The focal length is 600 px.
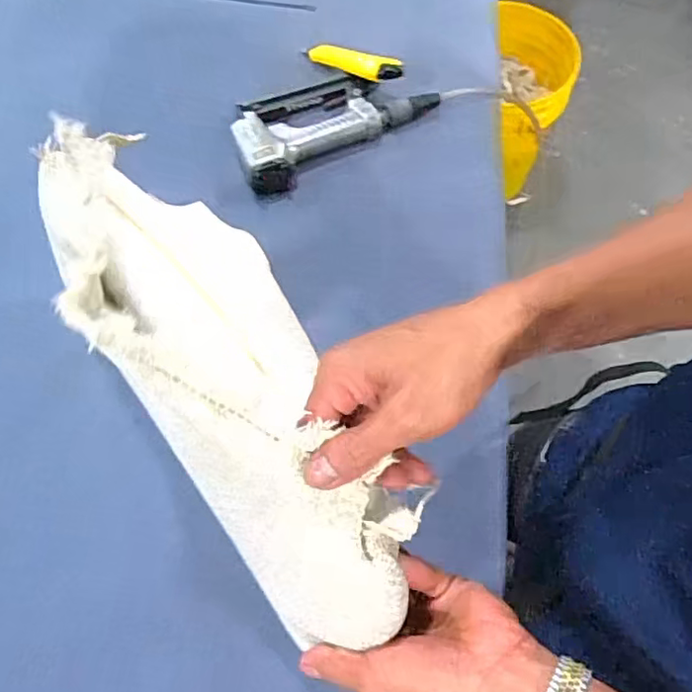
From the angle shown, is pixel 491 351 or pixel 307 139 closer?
pixel 491 351

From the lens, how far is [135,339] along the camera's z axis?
351 mm

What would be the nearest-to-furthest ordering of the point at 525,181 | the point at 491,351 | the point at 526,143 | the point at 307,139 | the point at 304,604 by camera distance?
1. the point at 491,351
2. the point at 304,604
3. the point at 307,139
4. the point at 526,143
5. the point at 525,181

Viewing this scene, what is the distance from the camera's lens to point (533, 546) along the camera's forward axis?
1.628 ft

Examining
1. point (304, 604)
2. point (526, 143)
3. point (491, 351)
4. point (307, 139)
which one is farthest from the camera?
point (526, 143)

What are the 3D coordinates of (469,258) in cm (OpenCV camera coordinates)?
(15.0, -10.6, 73.6)

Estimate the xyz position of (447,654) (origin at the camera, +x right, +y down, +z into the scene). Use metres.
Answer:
(0.053, 0.160, 0.313)

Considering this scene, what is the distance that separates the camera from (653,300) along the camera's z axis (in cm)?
31.0

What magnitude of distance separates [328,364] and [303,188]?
448mm

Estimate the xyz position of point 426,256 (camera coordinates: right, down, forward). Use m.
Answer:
(0.097, -0.107, 0.727)

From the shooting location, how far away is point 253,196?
0.696m

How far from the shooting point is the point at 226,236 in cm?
51.7

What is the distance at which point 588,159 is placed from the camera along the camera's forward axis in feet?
5.255

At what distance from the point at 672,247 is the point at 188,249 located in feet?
1.095

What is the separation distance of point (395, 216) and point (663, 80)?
1463 mm

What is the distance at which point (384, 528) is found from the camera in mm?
315

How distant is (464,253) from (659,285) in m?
0.437

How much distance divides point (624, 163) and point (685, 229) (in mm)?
1477

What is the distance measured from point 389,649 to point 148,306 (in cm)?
25.1

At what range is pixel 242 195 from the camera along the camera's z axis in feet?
2.274

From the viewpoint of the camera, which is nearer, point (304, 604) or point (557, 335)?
point (557, 335)

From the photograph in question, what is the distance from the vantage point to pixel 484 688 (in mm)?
300
